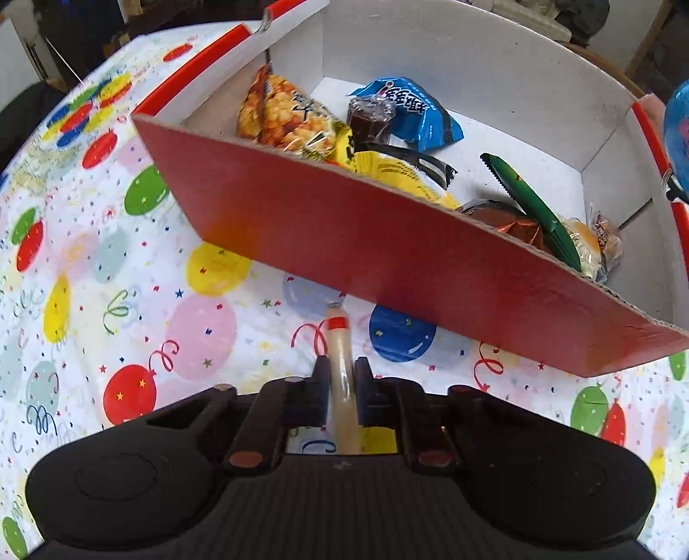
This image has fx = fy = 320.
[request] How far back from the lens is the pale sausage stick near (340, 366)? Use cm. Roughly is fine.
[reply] 14 centimeters
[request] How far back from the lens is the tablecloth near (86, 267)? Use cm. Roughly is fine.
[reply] 18 centimeters
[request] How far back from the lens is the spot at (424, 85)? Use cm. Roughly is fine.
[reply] 22 centimeters
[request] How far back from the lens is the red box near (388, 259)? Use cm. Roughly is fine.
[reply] 12 centimeters
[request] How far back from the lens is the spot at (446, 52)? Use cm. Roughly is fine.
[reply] 18 centimeters
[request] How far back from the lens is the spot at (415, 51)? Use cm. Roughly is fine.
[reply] 19 centimeters
